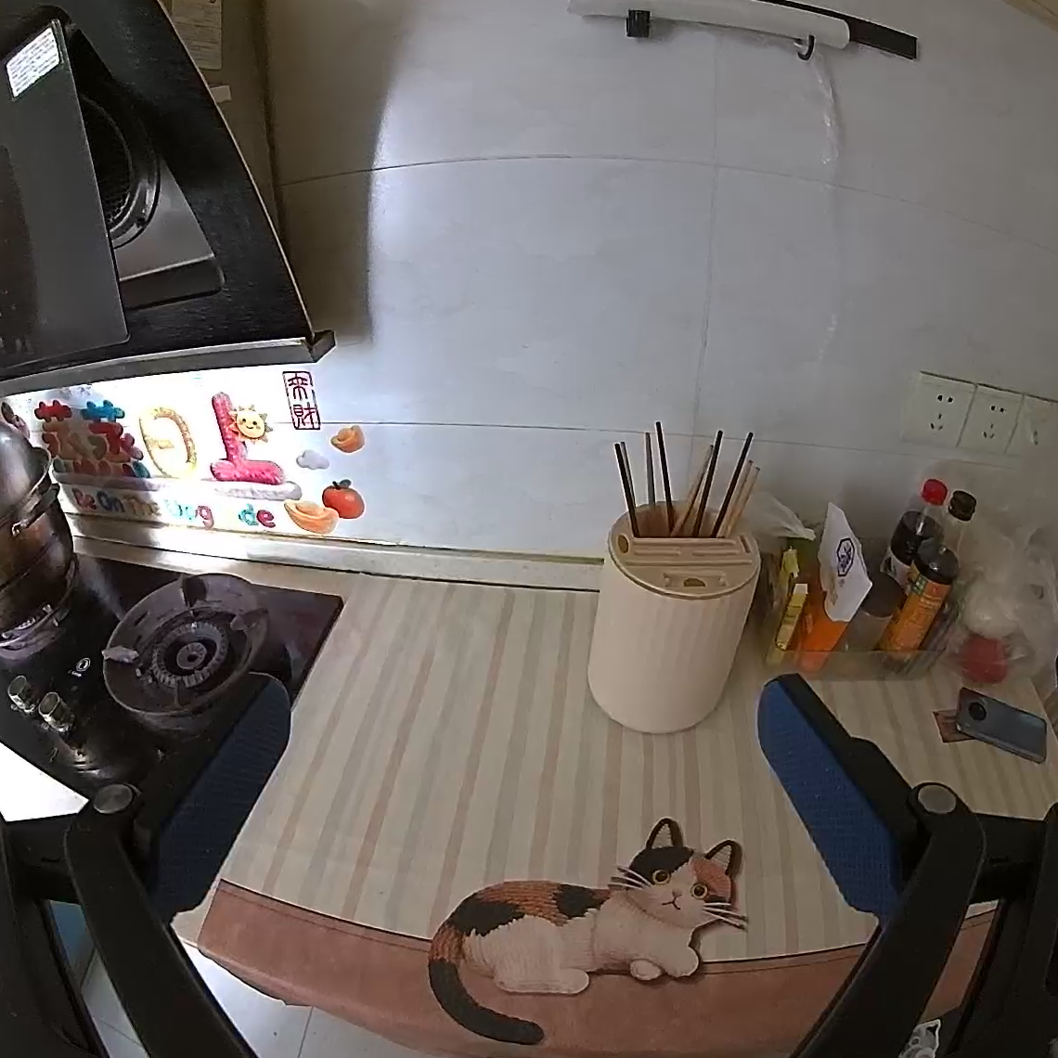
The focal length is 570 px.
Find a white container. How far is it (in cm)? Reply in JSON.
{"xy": [673, 599], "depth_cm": 45.2}
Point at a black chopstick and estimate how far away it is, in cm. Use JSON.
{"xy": [663, 456], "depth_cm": 54.1}
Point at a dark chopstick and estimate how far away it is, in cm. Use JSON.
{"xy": [750, 435], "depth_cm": 58.6}
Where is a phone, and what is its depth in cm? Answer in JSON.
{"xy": [987, 720], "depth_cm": 49.7}
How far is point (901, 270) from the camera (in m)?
0.45
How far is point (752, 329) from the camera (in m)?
0.53
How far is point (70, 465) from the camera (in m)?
0.77
